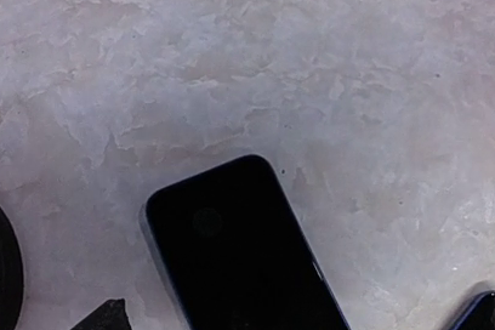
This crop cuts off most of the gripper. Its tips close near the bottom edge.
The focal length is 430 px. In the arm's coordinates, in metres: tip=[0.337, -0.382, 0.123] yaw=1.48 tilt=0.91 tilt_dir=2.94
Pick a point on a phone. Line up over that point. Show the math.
Phone: at (267, 324)
Going straight down, the gripper lands at: (282, 315)
Gap right in the picture ≈ -0.007 m
Gap up in the picture ≈ -0.004 m
Picture right, in the arm's axes = (cos(yaw), sin(yaw)) = (cos(1.48), sin(1.48)) = (0.091, 0.996)
Picture up, in the arm's axes = (-sin(yaw), cos(yaw)) = (-0.996, 0.091)
Move = gap right · picture right + gap up · picture up = -0.007 · (0.091, 0.996) + (-0.004) · (-0.996, 0.091) = (0.003, -0.007) m
Target = tip + move = (0.337, -0.382) + (0.003, -0.007) = (0.340, -0.389) m
Distance to move = √(0.003² + (-0.007)²) = 0.008 m
Lined up before moving (within 0.02 m)? 0.008 < 0.02, so yes
